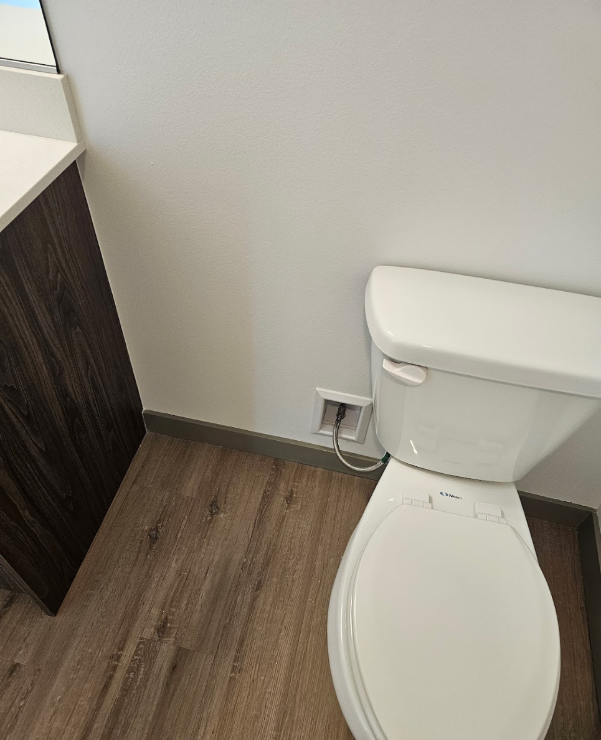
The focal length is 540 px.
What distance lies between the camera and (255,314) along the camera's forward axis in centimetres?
111

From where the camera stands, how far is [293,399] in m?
1.28

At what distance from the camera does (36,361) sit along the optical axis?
93 centimetres

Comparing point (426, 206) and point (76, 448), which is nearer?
point (426, 206)

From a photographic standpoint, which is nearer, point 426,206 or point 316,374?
point 426,206

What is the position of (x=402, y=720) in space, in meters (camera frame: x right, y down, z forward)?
(0.14, 0.49, 0.76)

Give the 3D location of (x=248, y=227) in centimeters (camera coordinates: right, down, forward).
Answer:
(-9, -26, 96)

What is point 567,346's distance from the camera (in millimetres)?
809

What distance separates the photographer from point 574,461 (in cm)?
120

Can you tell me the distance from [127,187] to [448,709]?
98 cm

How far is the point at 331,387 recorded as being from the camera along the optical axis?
1.22 meters

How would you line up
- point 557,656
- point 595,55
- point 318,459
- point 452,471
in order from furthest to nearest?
1. point 318,459
2. point 452,471
3. point 557,656
4. point 595,55

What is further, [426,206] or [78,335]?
[78,335]

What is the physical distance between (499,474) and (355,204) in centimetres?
56

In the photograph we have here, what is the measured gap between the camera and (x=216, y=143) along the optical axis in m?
0.86

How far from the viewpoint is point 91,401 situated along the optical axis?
1149mm

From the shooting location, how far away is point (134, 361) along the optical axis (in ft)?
4.31

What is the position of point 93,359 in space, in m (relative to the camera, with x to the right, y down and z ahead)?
(-0.43, -0.02, 1.13)

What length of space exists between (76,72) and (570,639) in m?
1.48

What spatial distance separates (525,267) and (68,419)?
900mm

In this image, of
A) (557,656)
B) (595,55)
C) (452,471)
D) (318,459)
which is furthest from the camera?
(318,459)

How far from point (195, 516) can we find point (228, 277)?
0.63 m

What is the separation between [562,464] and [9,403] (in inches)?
44.7
